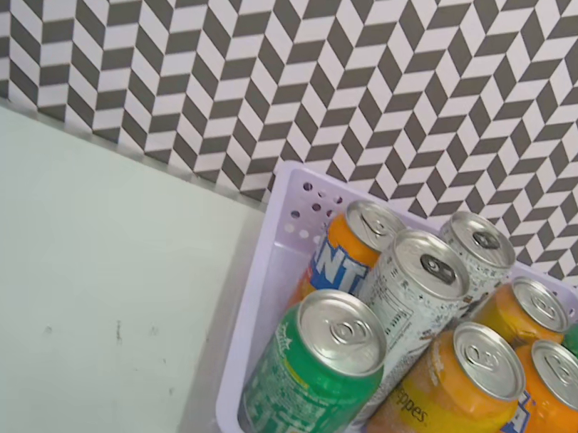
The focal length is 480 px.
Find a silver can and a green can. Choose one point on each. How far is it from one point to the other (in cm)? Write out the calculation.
Silver can: pixel (481, 244), depth ≈ 34.9 cm
Green can: pixel (319, 369), depth ≈ 26.1 cm
Gap across the image ≈ 12.9 cm
Depth gap = 34.9 - 26.1 = 8.8 cm
Distance = √(gap across the image² + depth gap²) = √(12.9² + 8.8²) = 15.6 cm
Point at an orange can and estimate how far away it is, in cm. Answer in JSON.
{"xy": [452, 402], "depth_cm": 30.1}
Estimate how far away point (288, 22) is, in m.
0.41
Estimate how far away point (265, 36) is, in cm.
41.3
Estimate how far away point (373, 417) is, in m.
0.36
